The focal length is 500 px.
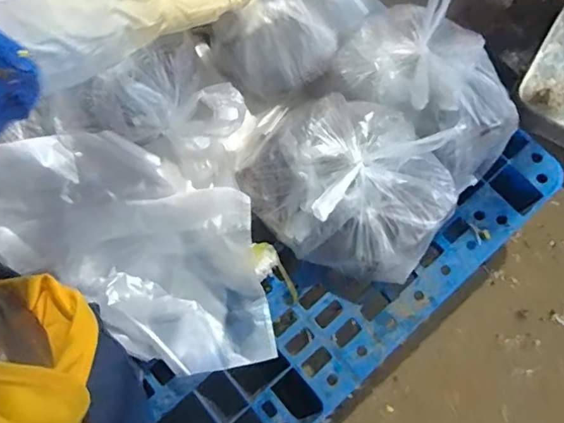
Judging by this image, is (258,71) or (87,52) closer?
(87,52)

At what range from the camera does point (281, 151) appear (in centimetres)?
53.7

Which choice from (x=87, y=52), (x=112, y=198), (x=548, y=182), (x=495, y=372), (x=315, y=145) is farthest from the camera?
(x=495, y=372)

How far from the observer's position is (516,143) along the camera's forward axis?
0.67 m

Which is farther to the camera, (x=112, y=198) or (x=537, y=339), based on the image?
(x=537, y=339)

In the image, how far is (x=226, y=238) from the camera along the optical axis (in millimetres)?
538

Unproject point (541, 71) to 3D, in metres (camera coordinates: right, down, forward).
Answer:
(0.388, -0.210, 0.768)

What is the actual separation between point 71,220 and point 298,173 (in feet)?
0.89

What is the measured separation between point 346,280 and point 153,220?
0.24m

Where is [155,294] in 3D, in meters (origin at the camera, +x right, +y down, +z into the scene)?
(-0.143, 0.094, 0.567)

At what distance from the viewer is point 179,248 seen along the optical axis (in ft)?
1.82

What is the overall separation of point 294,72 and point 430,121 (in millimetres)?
163

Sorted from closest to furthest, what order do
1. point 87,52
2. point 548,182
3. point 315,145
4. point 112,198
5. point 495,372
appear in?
point 87,52 → point 315,145 → point 112,198 → point 548,182 → point 495,372

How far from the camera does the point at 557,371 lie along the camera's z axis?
29.58 inches

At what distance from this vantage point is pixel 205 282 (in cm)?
58.5

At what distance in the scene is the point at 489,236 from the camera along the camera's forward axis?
624 millimetres

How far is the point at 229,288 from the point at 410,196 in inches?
8.85

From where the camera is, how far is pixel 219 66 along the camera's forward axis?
597mm

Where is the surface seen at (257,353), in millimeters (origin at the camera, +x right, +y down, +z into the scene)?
(-29, 160, 575)

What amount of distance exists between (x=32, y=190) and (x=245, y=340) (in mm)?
300

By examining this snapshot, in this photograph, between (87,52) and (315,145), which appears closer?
(87,52)

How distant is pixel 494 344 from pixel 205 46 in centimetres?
58.1

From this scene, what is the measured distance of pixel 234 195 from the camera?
558 mm
